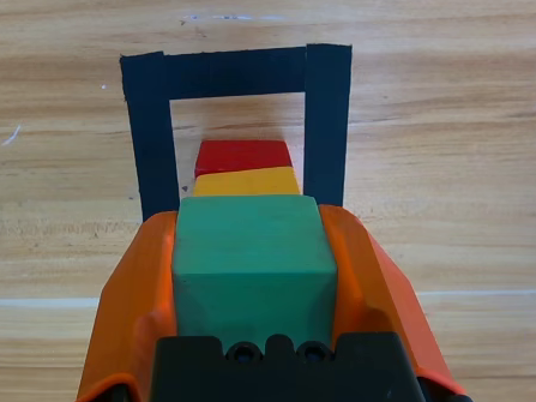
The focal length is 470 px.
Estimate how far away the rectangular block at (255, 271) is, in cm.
11.2
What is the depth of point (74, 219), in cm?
24.6
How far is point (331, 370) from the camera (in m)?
0.073
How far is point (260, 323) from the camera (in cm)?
11.9
